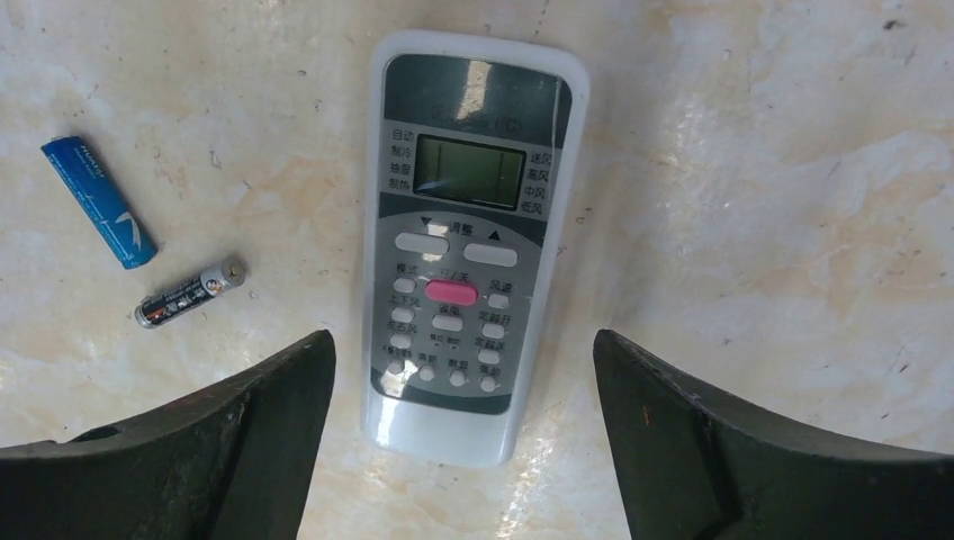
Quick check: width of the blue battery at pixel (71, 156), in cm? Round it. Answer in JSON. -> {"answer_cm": 1}
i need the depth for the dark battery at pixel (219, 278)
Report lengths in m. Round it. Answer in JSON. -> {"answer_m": 0.16}
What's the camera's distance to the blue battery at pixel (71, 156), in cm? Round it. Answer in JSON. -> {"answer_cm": 15}
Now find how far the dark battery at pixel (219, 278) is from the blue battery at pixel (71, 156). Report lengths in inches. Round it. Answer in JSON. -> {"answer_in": 2}
